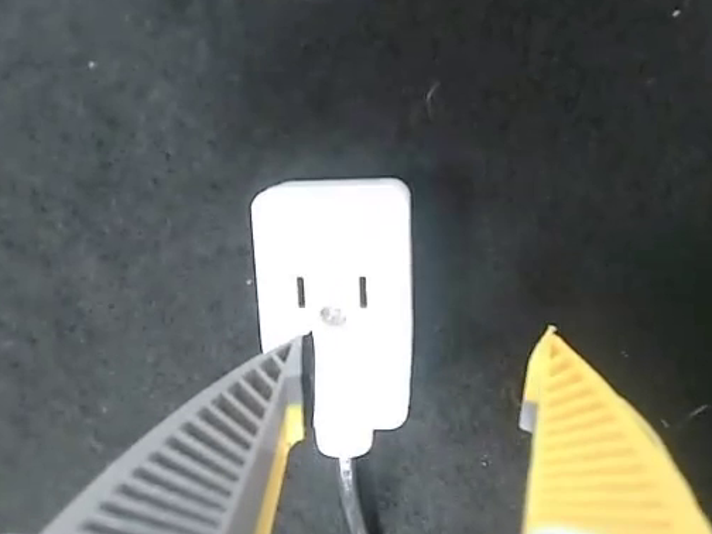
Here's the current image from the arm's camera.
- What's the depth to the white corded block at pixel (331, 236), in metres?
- 0.119 m
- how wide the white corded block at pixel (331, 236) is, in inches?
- 1.2 in
